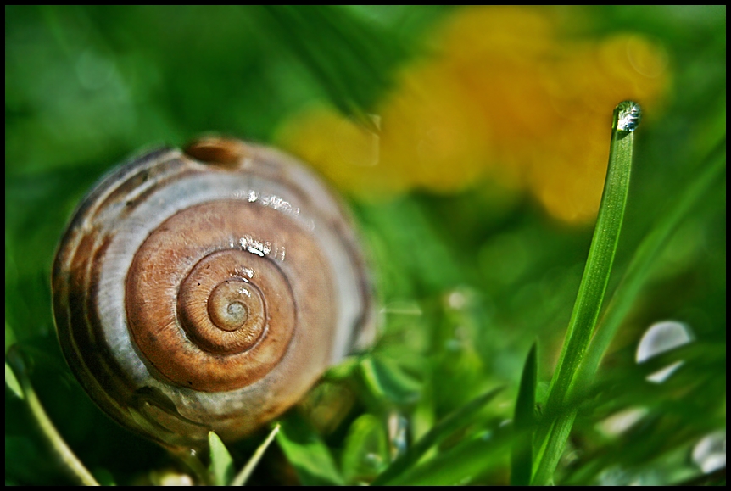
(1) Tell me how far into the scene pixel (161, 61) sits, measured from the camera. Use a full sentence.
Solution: Pixel (161, 61) lies at roughly 10.1 cm from the camera.
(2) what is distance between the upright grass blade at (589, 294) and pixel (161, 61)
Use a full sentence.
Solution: A string stretched from the upright grass blade at (589, 294) to pixel (161, 61) would measure 5.4 cm.
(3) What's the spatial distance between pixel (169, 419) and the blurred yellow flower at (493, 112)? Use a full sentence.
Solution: Between pixel (169, 419) and the blurred yellow flower at (493, 112), the distance is 4.8 cm.
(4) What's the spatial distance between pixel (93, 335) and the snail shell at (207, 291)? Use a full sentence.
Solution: From pixel (93, 335) to the snail shell at (207, 291) it is 0.8 cm.
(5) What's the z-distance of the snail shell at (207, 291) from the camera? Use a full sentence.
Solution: The estimated depth of the snail shell at (207, 291) from the camera is 6.7 cm.
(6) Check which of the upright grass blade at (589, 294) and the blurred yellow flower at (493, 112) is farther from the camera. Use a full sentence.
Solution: Between the upright grass blade at (589, 294) and the blurred yellow flower at (493, 112), the one lying at greater depth is the blurred yellow flower.
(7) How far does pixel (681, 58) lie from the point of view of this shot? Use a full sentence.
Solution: The distance from the camera to pixel (681, 58) is 10.0 cm.
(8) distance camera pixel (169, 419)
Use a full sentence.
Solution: The camera is separated from pixel (169, 419) by 6.7 cm.
